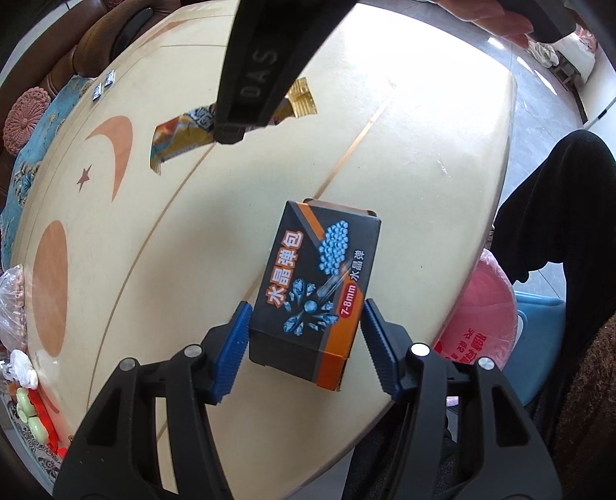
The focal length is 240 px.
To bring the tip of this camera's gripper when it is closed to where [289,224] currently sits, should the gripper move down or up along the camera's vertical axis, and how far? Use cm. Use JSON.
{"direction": "up", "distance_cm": 4.6}

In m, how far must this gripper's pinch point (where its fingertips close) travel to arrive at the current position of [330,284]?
0.031

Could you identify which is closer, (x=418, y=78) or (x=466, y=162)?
(x=466, y=162)

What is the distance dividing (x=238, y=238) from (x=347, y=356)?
3.99 inches

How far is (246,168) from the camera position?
16.3 centimetres

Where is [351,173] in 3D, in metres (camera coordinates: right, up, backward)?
(0.029, 0.050, -0.154)

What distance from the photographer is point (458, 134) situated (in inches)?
6.04

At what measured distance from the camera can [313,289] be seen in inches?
4.25

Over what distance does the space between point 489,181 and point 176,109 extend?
30.1cm

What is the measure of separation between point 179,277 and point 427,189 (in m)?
0.187

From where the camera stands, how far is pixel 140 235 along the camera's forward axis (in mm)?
163

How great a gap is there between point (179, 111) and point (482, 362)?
0.296 meters

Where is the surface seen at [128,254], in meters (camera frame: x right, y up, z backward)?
(-0.155, -0.006, -0.162)

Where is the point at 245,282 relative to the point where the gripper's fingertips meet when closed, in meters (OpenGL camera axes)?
(-0.040, 0.012, -0.017)

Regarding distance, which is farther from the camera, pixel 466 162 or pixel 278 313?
pixel 466 162

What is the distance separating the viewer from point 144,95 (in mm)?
208

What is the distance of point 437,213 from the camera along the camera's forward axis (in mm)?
143

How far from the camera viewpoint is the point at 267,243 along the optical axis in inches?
5.92

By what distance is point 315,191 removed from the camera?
0.154 m

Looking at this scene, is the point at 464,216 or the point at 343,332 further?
the point at 464,216

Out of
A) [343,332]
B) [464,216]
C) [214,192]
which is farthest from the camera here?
[214,192]

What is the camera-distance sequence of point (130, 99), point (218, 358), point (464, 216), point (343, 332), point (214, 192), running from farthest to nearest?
point (130, 99), point (214, 192), point (464, 216), point (343, 332), point (218, 358)

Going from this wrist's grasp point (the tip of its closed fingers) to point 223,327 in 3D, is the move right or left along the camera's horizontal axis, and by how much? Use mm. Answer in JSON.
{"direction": "left", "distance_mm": 36}

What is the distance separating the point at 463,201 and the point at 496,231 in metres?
0.422

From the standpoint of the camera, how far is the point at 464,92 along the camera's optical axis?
0.532 ft

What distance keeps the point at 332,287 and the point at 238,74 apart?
9.1cm

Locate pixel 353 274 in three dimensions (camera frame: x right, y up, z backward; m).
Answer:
(0.020, -0.013, -0.107)
